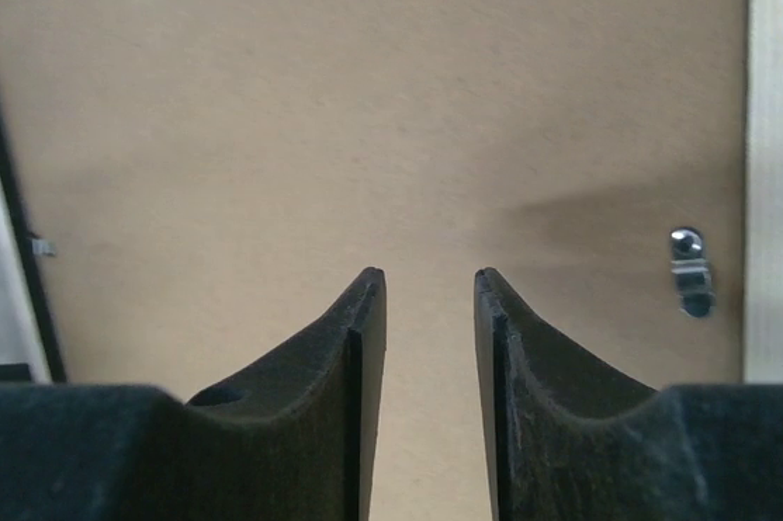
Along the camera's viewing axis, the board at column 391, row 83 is 18.5 centimeters out.
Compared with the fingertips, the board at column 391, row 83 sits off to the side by 1.2 centimeters left.
